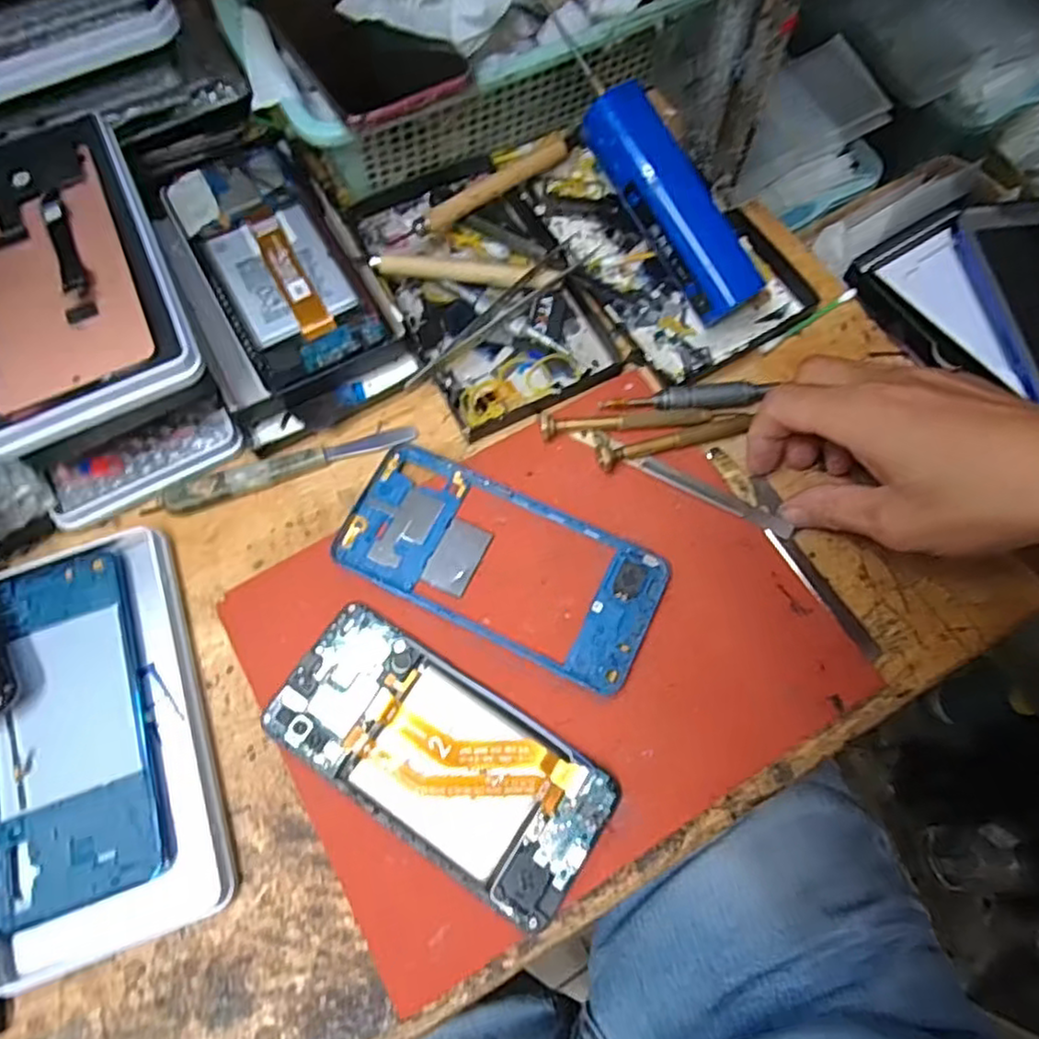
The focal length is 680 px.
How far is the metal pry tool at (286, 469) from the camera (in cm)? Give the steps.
Opposite edges: (155, 508), (414, 428)
True size across the view ~ 14.3 cm
Apparent size = sqrt((414 - 155)**2 + (508 - 428)**2) = 271 px
Depth = focal length * true size / apparent size = 680 * 14.3 / 271 = 35.9 cm
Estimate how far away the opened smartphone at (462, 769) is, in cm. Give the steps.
Opposite edges: (302, 656), (583, 865)
True size across the view ~ 15.6 cm
Apparent size = sqrt((583 - 302)**2 + (865 - 656)**2) = 350 px
Depth = focal length * true size / apparent size = 680 * 15.6 / 350 = 30.3 cm
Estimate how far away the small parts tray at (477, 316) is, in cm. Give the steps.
Opposite edges: (457, 224), (543, 409)
True size across the view ~ 11.9 cm
Apparent size = sqrt((543 - 457)**2 + (409 - 224)**2) = 204 px
Depth = focal length * true size / apparent size = 680 * 11.9 / 204 = 39.7 cm
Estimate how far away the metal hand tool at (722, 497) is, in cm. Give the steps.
Opposite edges: (640, 459), (793, 532)
True size across the view ~ 8.8 cm
Apparent size = sqrt((793 - 640)**2 + (532 - 459)**2) = 170 px
Depth = focal length * true size / apparent size = 680 * 8.8 / 170 = 35.2 cm
